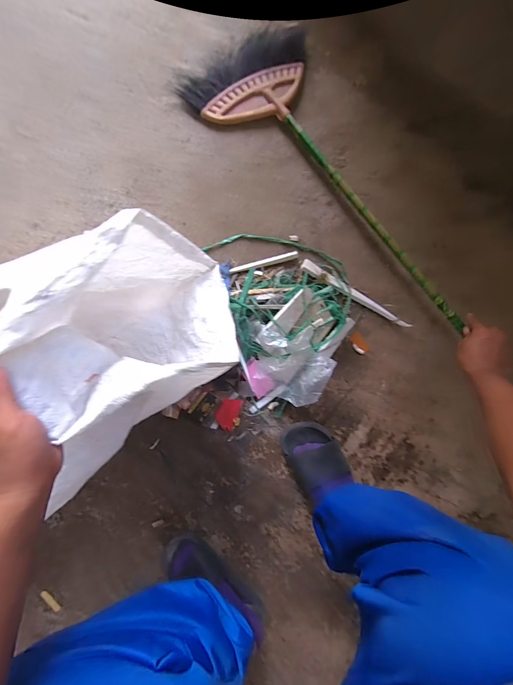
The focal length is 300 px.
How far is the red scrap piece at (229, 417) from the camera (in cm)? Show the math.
Edges: (229, 398), (229, 431)
Physical size: about 7.5 cm
Apparent size = 431 - 398 = 33 px
Distance from the camera = focal length * physical size / apparent size = 300 * 7.5 / 33 = 68.2 cm
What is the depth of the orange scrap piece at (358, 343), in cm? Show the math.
Edges: (352, 333), (365, 354)
Physical size: about 5.7 cm
Apparent size = sqrt((365 - 352)^2 + (354 - 333)^2) = 25 px
Distance from the camera = focal length * physical size / apparent size = 300 * 5.7 / 25 = 68.4 cm
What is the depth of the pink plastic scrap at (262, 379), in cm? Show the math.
Edges: (247, 362), (269, 393)
Physical size: about 8.4 cm
Apparent size = sqrt((269 - 247)^2 + (393 - 362)^2) = 38 px
Distance from the camera = focal length * physical size / apparent size = 300 * 8.4 / 38 = 66.3 cm
